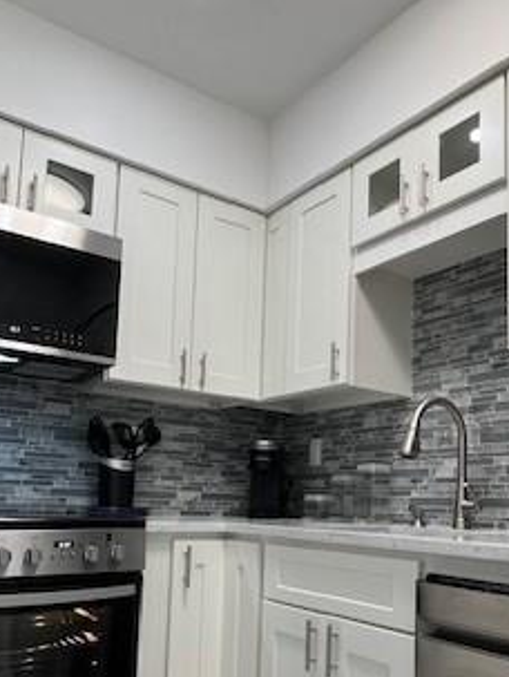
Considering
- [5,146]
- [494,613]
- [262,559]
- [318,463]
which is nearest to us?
[494,613]

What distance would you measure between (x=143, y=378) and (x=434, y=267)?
1.06 meters

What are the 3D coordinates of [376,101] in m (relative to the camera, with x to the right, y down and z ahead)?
(0.40, -0.73, 2.15)

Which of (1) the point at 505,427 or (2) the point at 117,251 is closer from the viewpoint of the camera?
(1) the point at 505,427

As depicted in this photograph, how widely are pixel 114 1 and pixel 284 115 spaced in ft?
2.35

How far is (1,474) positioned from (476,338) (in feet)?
5.35

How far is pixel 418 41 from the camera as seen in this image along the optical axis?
6.63ft

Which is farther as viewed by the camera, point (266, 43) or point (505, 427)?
point (266, 43)

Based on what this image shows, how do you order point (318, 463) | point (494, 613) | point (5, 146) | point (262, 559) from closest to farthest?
1. point (494, 613)
2. point (262, 559)
3. point (5, 146)
4. point (318, 463)

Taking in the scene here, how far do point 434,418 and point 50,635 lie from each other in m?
1.36

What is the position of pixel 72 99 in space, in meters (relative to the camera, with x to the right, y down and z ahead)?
(-0.57, -0.74, 2.29)

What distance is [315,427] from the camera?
2.63 meters

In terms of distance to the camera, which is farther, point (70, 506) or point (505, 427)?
point (70, 506)

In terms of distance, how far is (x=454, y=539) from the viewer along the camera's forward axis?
1303 mm

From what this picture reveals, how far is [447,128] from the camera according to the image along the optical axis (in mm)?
1903

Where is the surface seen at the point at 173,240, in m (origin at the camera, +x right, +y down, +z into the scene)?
(-0.28, -0.33, 2.42)

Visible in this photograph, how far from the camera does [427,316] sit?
7.33 feet

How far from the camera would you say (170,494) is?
2.44 m

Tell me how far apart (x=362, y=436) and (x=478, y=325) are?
2.07 feet

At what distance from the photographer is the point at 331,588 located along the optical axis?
4.95 feet

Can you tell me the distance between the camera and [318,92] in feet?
8.04

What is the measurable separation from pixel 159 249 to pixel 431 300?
3.23 ft

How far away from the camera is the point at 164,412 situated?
2529 millimetres
